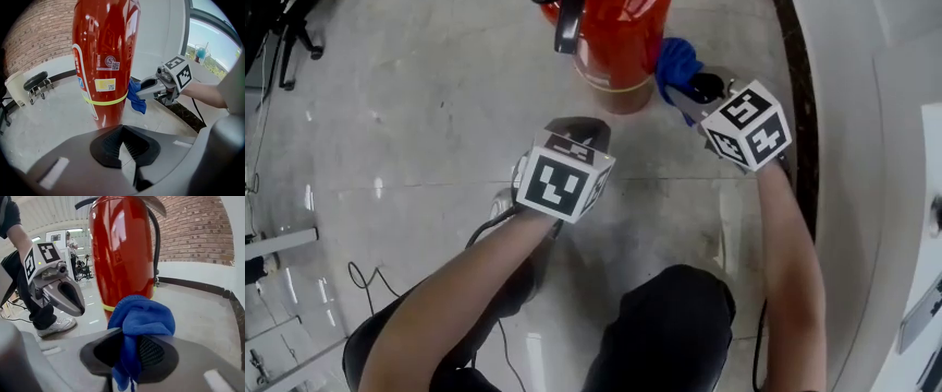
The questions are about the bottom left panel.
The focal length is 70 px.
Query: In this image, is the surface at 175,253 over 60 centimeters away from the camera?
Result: yes
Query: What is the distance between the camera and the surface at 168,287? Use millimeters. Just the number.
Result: 830
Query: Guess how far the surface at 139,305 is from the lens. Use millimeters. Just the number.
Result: 106
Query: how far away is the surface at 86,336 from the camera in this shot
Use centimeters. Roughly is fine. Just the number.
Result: 7
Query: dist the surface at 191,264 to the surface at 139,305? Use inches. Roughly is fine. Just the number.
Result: 44
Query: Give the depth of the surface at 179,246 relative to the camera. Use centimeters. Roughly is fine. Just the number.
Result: 73
